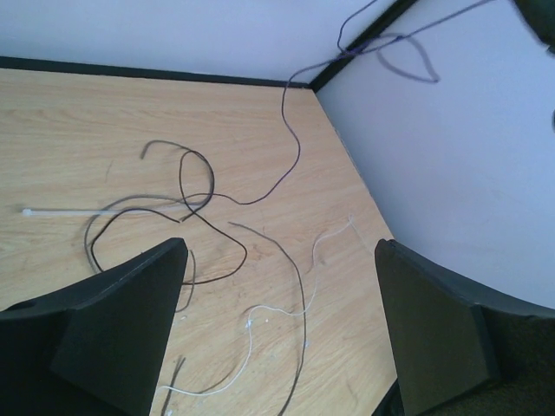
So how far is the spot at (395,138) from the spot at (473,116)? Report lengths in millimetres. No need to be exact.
193 mm
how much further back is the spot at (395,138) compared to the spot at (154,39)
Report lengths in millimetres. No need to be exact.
341 mm
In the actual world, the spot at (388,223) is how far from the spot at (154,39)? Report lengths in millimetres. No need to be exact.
750 mm
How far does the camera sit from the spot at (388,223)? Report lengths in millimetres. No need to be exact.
987 mm
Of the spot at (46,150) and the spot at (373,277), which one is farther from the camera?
the spot at (373,277)
